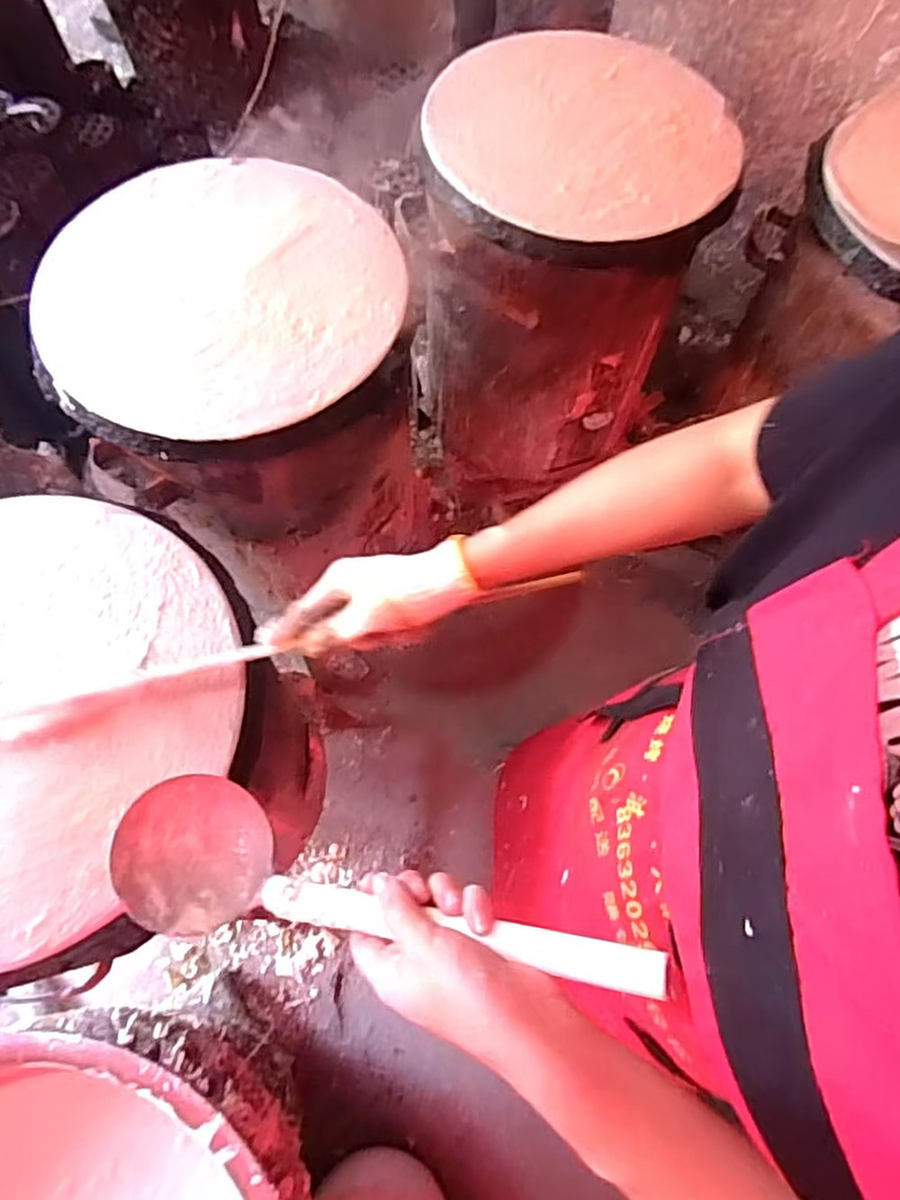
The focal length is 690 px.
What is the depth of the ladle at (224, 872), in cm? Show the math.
Opposite edges: (110, 886), (668, 957)
Real size: about 31.5 cm
Size in the image = sqrt((668 - 110)^2 + (957 - 886)^2) = 562 px
Distance from the camera = focal length * real size / size in the image = 690 * 31.5 / 562 = 38.7 cm
